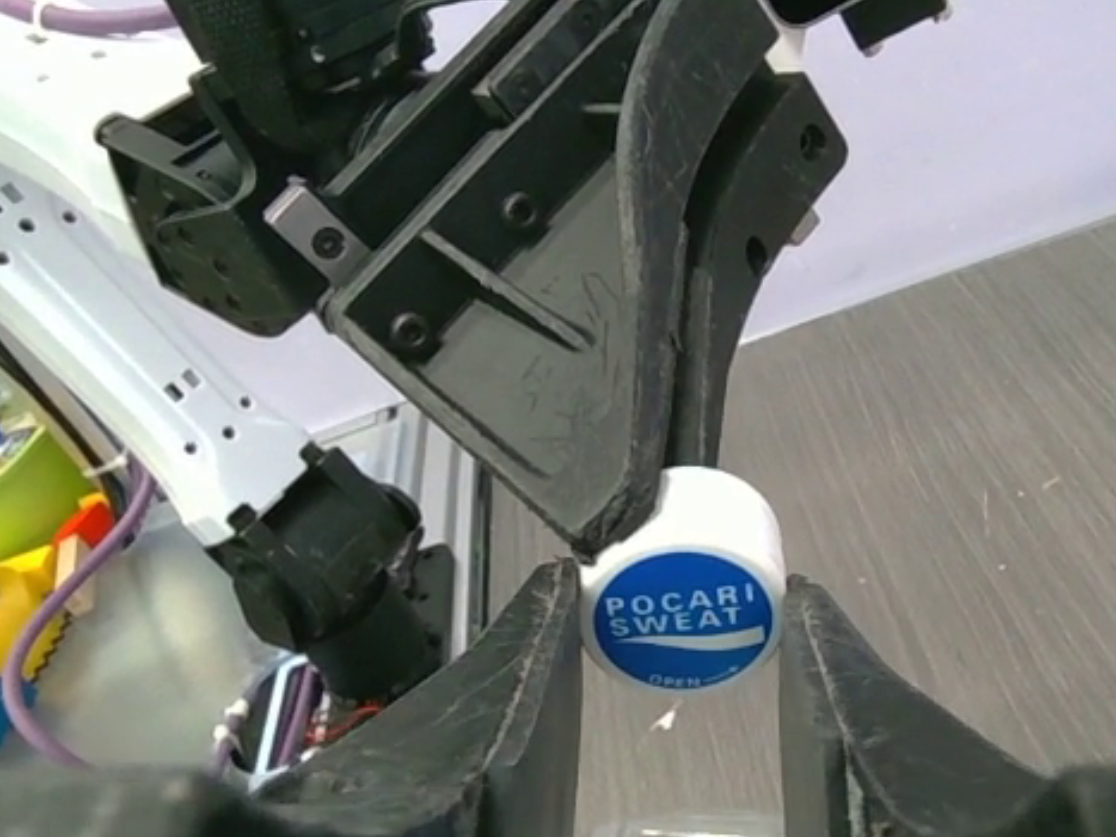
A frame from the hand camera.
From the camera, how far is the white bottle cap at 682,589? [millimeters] 134
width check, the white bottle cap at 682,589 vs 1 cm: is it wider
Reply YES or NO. YES
